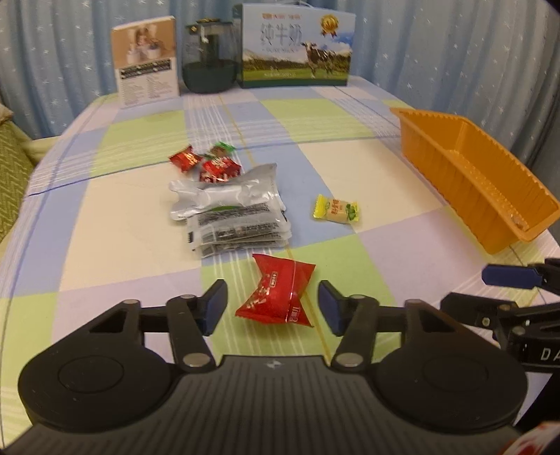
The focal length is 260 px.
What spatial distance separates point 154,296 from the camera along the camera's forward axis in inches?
7.42

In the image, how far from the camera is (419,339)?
2.47 inches

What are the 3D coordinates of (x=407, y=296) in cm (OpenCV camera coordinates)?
(11.6, 6.4, 19.9)

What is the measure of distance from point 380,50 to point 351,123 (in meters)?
0.503

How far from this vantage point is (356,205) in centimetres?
26.2

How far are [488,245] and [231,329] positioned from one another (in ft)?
0.947

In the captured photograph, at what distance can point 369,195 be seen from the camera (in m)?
0.289

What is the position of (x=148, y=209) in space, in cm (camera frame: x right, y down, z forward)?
(-13.3, -1.4, 25.6)

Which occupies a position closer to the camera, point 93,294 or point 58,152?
point 93,294

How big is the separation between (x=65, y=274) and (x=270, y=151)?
28.7 centimetres

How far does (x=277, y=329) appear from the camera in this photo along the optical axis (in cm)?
17.8

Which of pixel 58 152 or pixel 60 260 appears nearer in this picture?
pixel 60 260

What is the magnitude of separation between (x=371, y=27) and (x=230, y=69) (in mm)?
519

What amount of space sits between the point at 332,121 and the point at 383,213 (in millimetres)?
226

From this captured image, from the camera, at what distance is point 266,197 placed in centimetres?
26.1

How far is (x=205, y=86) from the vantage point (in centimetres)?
48.6

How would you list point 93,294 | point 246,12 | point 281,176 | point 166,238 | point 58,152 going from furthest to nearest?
point 246,12 → point 58,152 → point 281,176 → point 166,238 → point 93,294

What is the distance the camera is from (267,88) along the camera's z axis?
53.4 centimetres

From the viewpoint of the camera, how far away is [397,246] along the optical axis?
0.238 meters

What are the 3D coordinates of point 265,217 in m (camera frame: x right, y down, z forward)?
(-0.007, -0.004, 0.229)

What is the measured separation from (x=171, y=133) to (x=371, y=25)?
0.720 metres

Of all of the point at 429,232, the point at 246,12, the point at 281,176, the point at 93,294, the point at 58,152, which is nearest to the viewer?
the point at 93,294

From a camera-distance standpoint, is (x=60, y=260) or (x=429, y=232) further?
(x=429, y=232)
